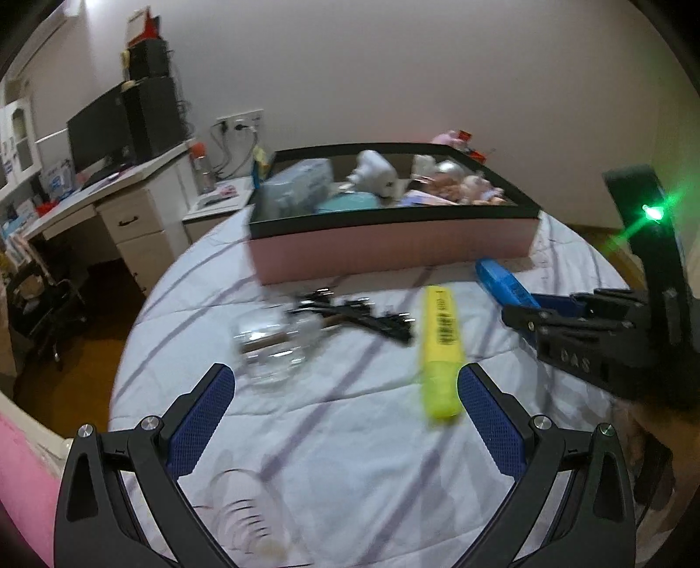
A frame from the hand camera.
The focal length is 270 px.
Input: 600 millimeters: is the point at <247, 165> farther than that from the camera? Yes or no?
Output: Yes
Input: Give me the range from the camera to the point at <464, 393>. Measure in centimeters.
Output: About 9.8 centimeters
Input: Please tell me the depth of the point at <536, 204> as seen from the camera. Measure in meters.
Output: About 0.212 meters
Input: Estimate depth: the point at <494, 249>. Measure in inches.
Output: About 9.1 inches
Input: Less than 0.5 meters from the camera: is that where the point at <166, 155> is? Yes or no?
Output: No
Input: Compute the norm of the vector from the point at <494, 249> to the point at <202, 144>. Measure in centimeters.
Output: About 132.8 centimeters
